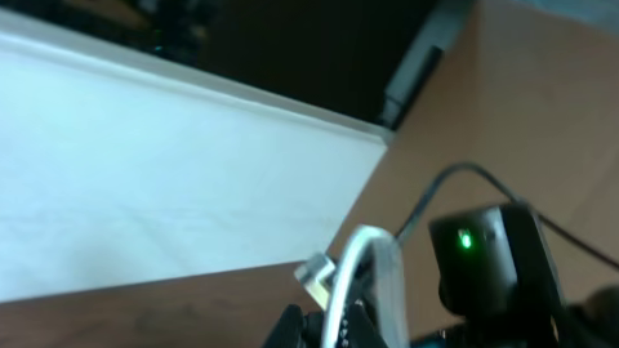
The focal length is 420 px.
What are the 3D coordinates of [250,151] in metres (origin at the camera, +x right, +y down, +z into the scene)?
(-0.101, -0.039, 0.732)

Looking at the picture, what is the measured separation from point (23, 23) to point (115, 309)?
429 mm

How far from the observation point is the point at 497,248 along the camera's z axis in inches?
9.65

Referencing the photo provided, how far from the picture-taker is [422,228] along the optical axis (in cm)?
96.1

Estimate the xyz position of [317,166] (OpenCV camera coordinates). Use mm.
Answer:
(19, -15, 890)

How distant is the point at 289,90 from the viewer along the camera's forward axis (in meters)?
0.79

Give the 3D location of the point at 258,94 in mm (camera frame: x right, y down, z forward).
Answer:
(-84, -132, 703)

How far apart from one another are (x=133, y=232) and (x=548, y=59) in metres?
0.81

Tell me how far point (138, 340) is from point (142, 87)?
37.5 centimetres

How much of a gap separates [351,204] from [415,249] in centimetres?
20.4

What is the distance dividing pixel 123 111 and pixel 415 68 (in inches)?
27.16

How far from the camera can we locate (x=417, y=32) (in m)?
0.94

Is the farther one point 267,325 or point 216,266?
point 216,266

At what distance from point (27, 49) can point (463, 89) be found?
778 millimetres

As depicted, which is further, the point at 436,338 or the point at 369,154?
the point at 369,154

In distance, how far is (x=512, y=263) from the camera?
24.6cm

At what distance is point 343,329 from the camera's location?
0.276 ft

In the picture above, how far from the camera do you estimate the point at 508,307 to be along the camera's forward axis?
24.3 centimetres

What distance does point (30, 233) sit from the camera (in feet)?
1.81

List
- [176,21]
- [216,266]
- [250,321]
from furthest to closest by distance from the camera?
[216,266], [250,321], [176,21]

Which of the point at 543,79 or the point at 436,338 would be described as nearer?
the point at 436,338

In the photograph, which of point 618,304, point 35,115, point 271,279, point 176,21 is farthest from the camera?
point 271,279

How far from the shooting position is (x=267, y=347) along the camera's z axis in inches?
2.84
